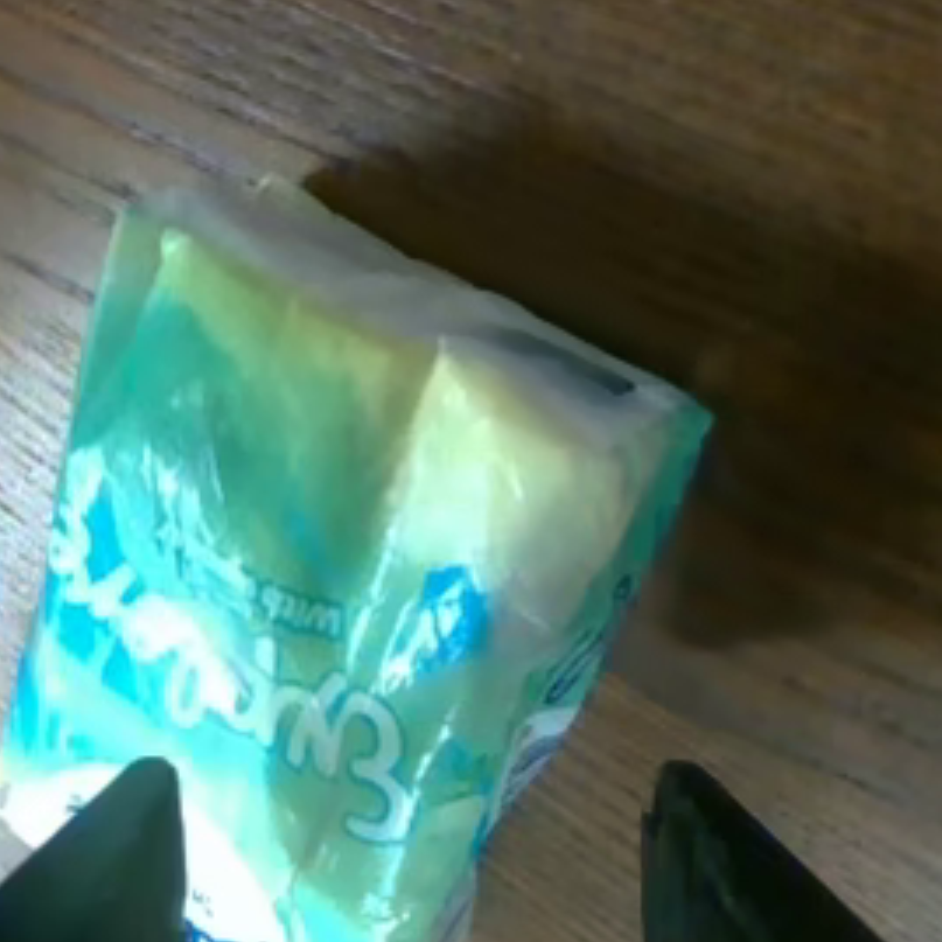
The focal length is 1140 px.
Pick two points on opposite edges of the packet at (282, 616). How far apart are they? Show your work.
True span: about 5.0 cm
Edge pixels: (55, 505), (555, 749)
Span in the image = sqrt((555 - 55)^2 + (749 - 505)^2) = 556 px
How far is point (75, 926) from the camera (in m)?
0.067
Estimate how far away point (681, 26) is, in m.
0.101
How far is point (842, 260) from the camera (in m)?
0.099
